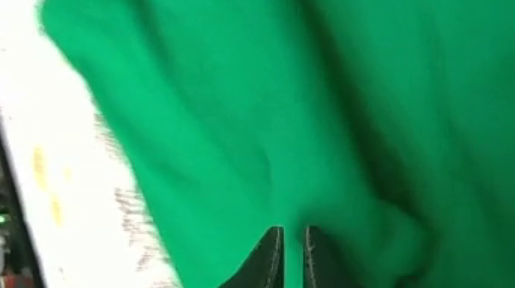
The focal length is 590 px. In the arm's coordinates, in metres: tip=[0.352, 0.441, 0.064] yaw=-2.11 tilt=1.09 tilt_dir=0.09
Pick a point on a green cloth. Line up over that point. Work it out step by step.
Green cloth: pixel (455, 32)
Where the gripper would land: (360, 226)
Error right in the image ≈ 0.032 m
Error up in the image ≈ 0.050 m
Image right, in the arm's axes = (cos(yaw), sin(yaw)) = (cos(-2.11), sin(-2.11)) = (-0.513, -0.858)
Image up, in the arm's axes = (-sin(yaw), cos(yaw)) = (0.858, -0.513)
Move = error right × image right + error up × image up = 0.032 × (-0.513, -0.858) + 0.050 × (0.858, -0.513) = (0.026, -0.053) m
New position = tip + move = (0.352, 0.441) + (0.026, -0.053) = (0.378, 0.388) m
Distance to move = √(0.026² + (-0.053)²) = 0.059 m
Lined up already (within 0.02 m)? 0.059 ≥ 0.02, so no
